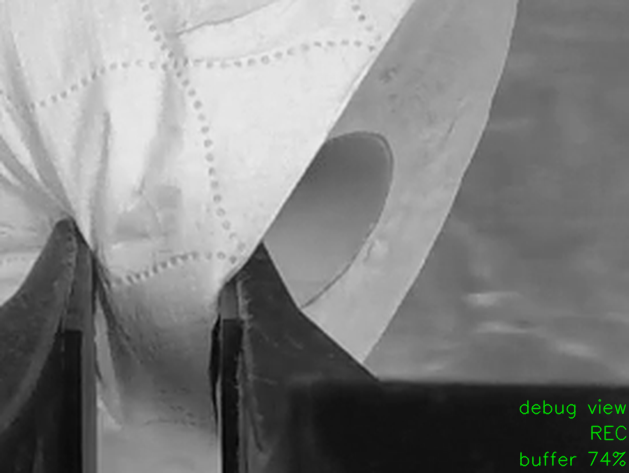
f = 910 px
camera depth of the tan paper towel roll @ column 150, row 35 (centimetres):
12.3
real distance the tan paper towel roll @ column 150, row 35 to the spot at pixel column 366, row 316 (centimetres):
9.5
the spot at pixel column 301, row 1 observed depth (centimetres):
12.5
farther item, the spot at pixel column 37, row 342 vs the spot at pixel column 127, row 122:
spot at pixel column 127, row 122
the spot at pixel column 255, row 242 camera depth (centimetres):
11.9
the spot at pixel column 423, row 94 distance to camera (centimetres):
17.7
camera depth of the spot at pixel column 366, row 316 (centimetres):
20.0
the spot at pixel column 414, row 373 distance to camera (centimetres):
43.2
